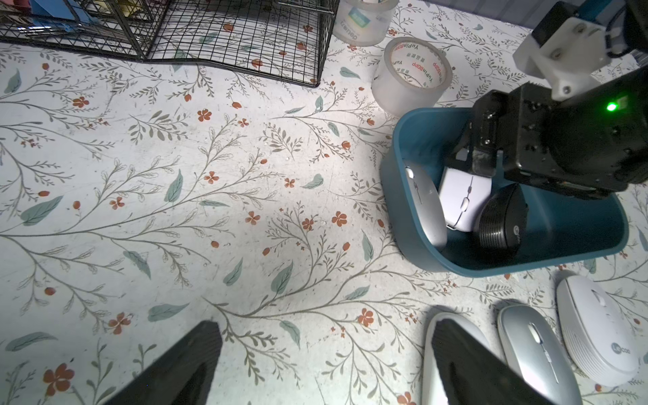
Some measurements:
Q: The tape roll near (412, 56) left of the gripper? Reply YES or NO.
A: NO
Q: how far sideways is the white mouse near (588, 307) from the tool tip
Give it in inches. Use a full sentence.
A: The lateral move that lines the hand up with the white mouse near (588, 307) is 11.1 in to the right.
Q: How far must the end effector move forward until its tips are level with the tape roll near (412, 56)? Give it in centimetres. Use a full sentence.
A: The approach depth from the fingertips to the tape roll near (412, 56) is about 31.8 cm.
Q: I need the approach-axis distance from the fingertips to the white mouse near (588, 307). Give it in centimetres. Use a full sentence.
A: Measured along the approach axis, the fingertips are short of the white mouse near (588, 307) by 10.4 cm.
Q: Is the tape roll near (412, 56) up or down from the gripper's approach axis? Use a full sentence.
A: To aim directly at the tape roll near (412, 56), the end effector must shift, in its own frame, up.
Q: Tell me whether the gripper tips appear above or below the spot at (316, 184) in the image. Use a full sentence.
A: The gripper tips appear below the spot at (316, 184) in the image.
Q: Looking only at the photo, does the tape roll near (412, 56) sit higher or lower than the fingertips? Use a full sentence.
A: The tape roll near (412, 56) is higher in the photo.
